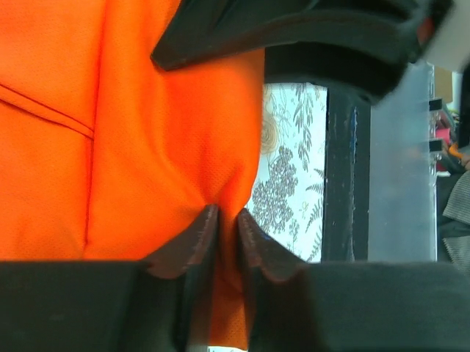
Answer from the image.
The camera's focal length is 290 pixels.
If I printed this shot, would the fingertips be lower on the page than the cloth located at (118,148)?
yes
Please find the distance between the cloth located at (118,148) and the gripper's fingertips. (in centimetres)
6.3
